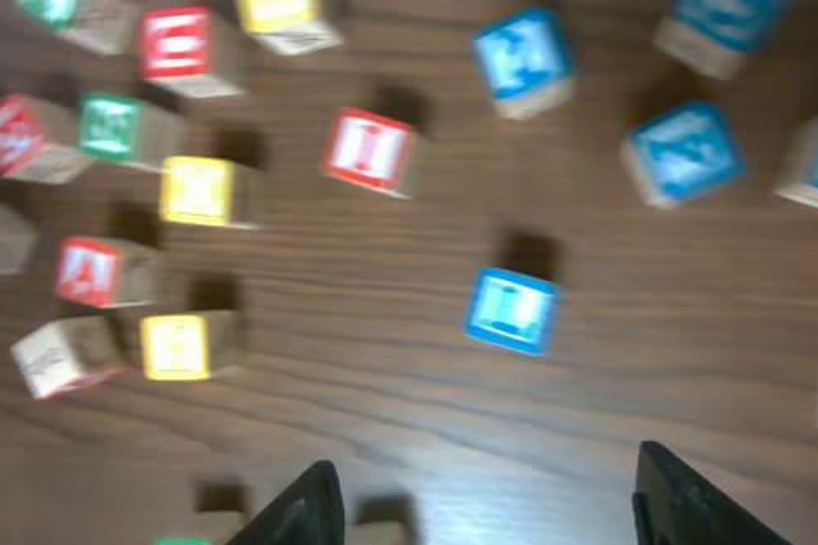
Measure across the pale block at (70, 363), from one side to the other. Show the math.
Actual span ≈ 3.3 cm
Edges: (53, 323), (80, 386)
Apparent span = √((80 − 53)² + (386 − 323)²) = 69 px
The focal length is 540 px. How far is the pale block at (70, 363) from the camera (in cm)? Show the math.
Distance from the camera = focal length × actual span ÷ apparent span = 540 × 3.3 ÷ 69 = 25.8 cm
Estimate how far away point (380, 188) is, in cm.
23.2
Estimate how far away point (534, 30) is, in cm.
21.7
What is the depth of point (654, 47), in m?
0.239
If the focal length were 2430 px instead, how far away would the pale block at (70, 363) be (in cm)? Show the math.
Distance from the camera = focal length × actual span ÷ apparent span = 2430 × 3.3 ÷ 69 = 116.2 cm
